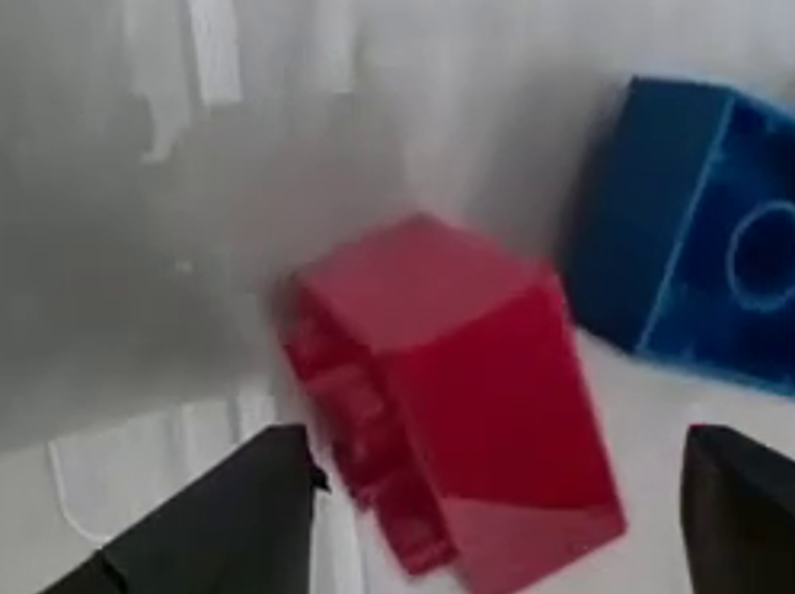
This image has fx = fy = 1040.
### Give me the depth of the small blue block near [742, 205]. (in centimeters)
Depth: 12.1cm.

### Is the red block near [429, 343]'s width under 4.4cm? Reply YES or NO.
YES

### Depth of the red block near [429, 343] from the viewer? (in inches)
The depth is 3.9in.

